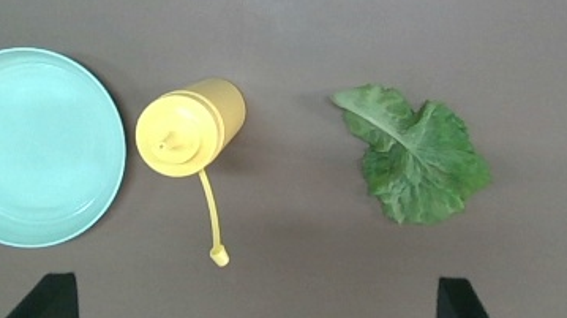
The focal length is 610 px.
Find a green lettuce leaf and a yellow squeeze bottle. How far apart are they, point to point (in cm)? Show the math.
Green lettuce leaf: at (424, 170), depth ≈ 59.7 cm
Yellow squeeze bottle: at (185, 127), depth ≈ 44.6 cm
Gap across the image ≈ 21.1 cm
Depth gap = 59.7 - 44.6 = 15.1 cm
Distance = √(gap across the image² + depth gap²) = √(21.1² + 15.1²) = 25.9 cm
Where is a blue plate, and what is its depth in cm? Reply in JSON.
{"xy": [27, 151], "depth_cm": 61.6}
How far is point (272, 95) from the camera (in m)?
0.614
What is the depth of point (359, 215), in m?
0.618
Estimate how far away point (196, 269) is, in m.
0.624
